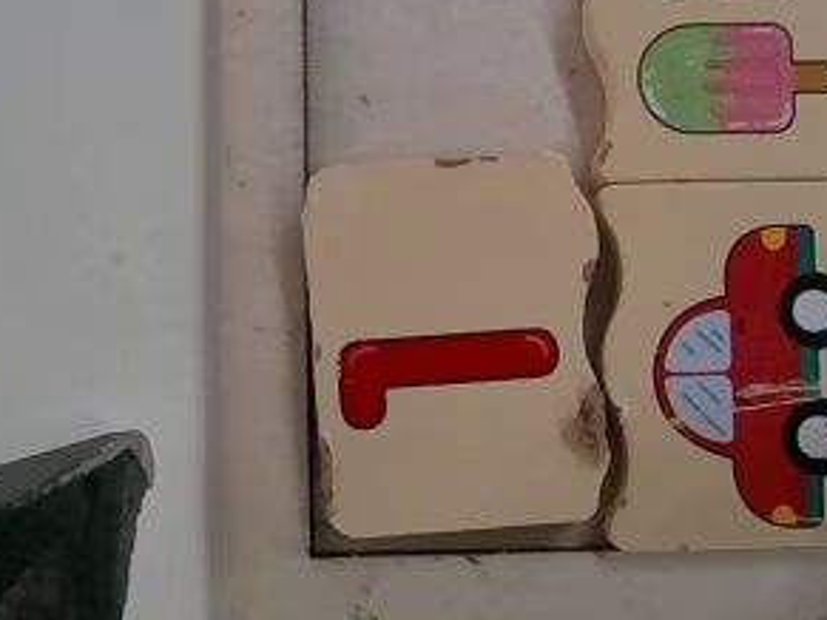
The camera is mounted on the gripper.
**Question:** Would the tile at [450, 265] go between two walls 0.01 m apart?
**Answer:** no

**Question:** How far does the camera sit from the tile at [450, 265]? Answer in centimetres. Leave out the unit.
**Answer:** 10.6

